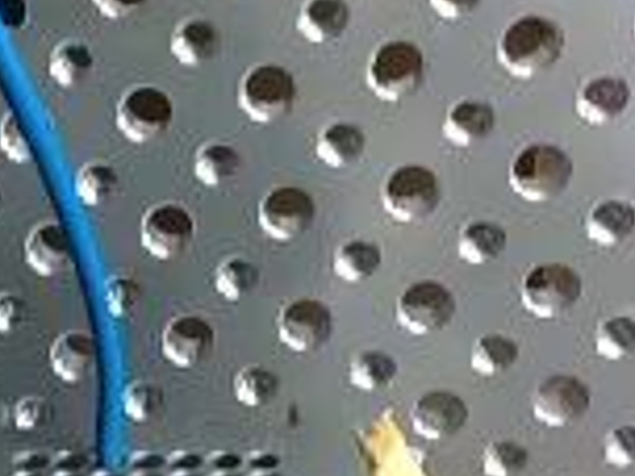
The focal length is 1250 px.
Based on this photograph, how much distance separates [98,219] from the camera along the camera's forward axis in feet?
0.683

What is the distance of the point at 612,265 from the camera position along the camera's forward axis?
0.706 feet

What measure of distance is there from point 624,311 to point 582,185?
0.076ft

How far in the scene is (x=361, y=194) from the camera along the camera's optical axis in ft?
0.687

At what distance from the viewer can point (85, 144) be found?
204 mm

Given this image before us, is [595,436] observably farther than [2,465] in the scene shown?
Yes

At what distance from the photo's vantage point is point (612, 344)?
0.221 metres

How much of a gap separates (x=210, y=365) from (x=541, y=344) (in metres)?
0.055

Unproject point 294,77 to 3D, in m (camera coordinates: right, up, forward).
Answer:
(-0.004, 0.026, 0.203)

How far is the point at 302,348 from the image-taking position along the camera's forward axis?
21.8 cm

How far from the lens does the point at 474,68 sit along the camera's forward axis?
0.670ft

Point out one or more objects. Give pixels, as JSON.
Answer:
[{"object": "blue cable", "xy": [43, 119]}]

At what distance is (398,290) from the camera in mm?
214

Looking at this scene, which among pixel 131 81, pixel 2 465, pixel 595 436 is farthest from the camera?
pixel 595 436

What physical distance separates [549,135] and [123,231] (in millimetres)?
70

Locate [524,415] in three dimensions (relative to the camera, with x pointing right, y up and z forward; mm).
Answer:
(35, -31, 223)

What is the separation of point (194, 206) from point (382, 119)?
3.3 centimetres

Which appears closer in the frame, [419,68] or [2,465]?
[2,465]
